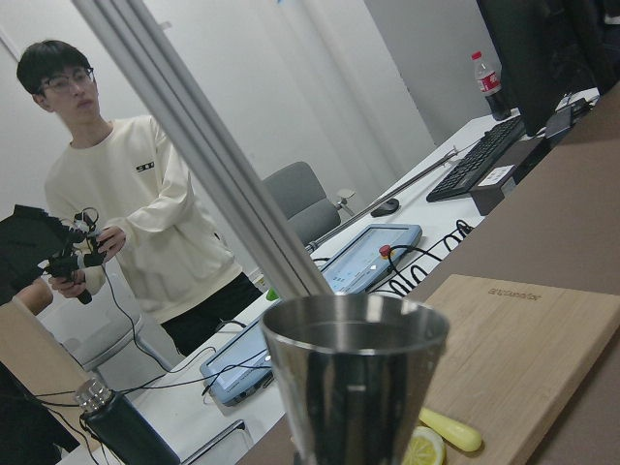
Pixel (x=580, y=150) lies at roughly eight hundred twenty-four millimetres from the camera.
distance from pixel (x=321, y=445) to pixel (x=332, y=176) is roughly two thousand eight hundred four millimetres
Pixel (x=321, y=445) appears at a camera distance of two hundred three millimetres.
